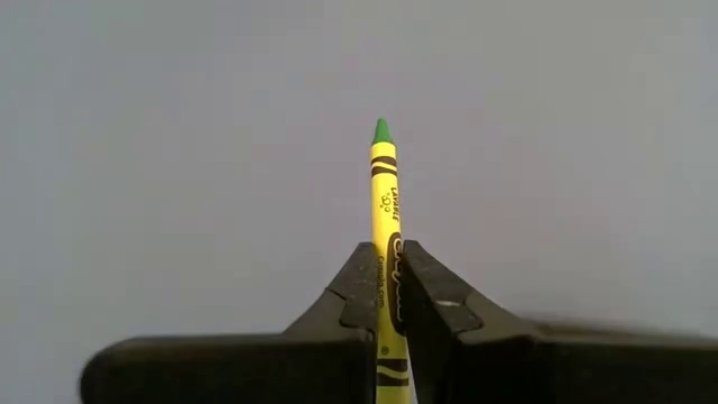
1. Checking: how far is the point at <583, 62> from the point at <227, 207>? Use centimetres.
28.4 cm
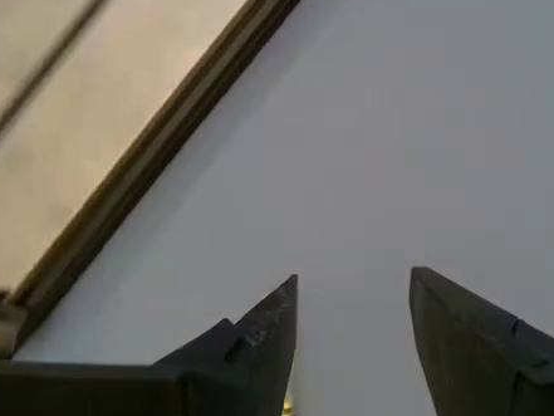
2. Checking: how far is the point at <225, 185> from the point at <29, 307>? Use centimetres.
15.3 cm
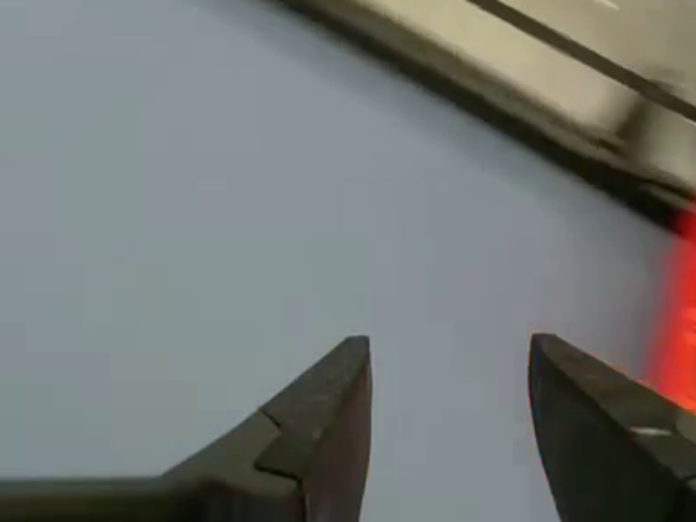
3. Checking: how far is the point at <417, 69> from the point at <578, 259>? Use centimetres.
13.1 cm
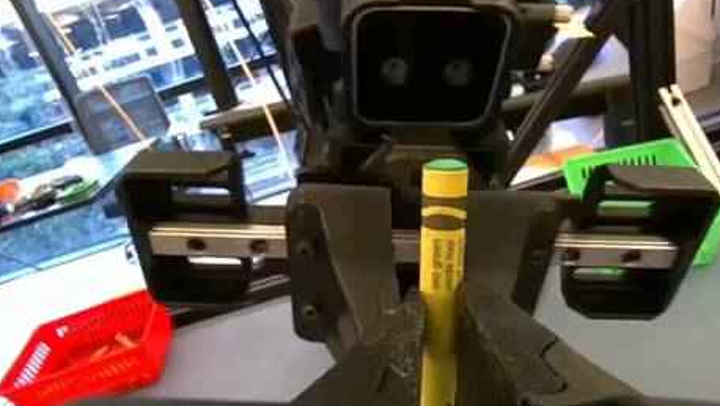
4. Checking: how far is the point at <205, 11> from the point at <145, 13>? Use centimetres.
230.8 cm
